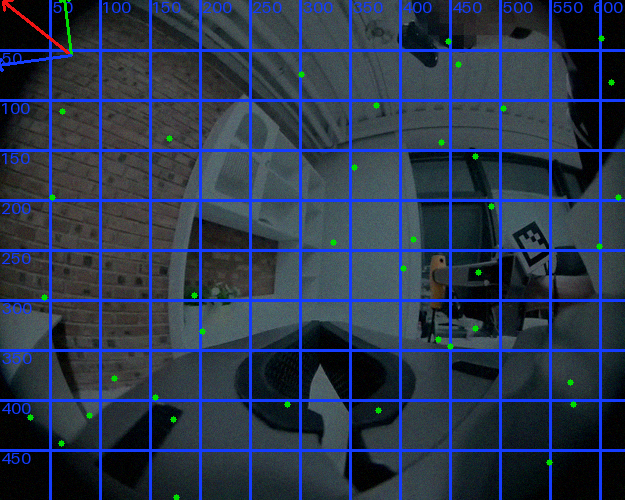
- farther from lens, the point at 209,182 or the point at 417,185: the point at 417,185
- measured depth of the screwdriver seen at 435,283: 20.0 centimeters
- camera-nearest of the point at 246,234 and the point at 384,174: the point at 246,234
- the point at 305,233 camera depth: 134.0 centimeters
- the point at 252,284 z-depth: 101.4 centimeters
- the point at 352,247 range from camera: 143.9 centimeters
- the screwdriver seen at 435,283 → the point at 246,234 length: 104.5 centimeters
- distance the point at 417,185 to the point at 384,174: 52.1 centimeters
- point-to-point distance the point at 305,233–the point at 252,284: 63.2 centimeters
